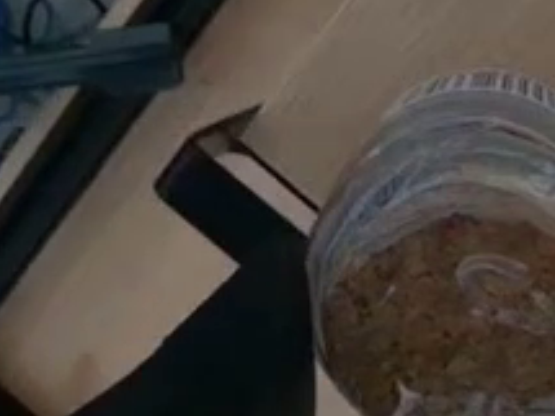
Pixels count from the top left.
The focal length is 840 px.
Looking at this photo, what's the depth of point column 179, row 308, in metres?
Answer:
0.355 m.
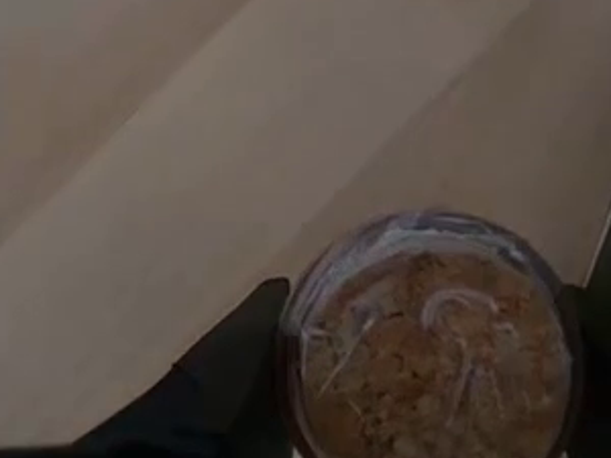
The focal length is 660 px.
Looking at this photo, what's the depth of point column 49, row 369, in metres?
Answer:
0.139 m.
